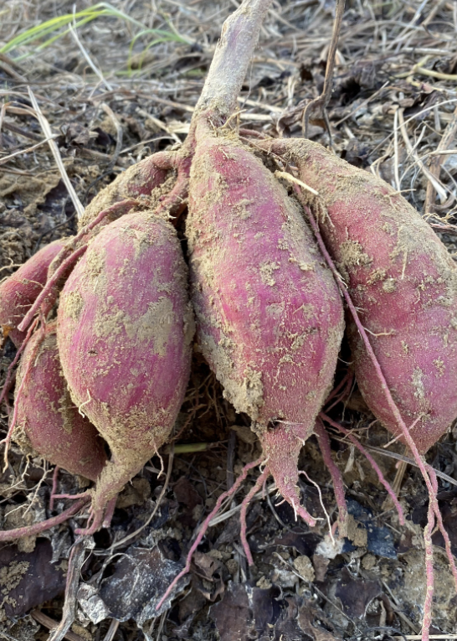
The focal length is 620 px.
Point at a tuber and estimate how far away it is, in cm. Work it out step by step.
Position in the image: (260, 301)
Edge pixels: (203, 116), (310, 522)
Size in the image = sqrt((310 - 203)^2 + (522 - 116)^2) = 420 px
Physical size: about 17.3 cm
Distance = focal length * physical size / size in the image = 620 * 17.3 / 420 = 25.5 cm
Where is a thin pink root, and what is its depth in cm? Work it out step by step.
Position in the image: (387, 395)
Edge pixels: (297, 188), (454, 580)
Size in the image = sqrt((454 - 297)^2 + (580 - 188)^2) = 422 px
Physical size: about 16.9 cm
Distance = focal length * physical size / size in the image = 620 * 16.9 / 422 = 24.8 cm
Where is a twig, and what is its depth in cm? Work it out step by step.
Position in the image: (155, 507)
Edge pixels: (111, 553), (173, 448)
Size in the image = sqrt((173 - 111)^2 + (553 - 448)^2) = 122 px
Physical size: about 5.7 cm
Distance = focal length * physical size / size in the image = 620 * 5.7 / 122 = 29.0 cm
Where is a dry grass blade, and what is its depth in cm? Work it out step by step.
Position in the image: (55, 154)
Edge pixels: (28, 87), (80, 216)
Size in the image = sqrt((80 - 28)^2 + (216 - 87)^2) = 139 px
Physical size: about 8.4 cm
Distance = focal length * physical size / size in the image = 620 * 8.4 / 139 = 37.5 cm
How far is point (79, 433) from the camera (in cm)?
28.3
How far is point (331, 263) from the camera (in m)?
0.269
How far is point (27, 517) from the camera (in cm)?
29.4
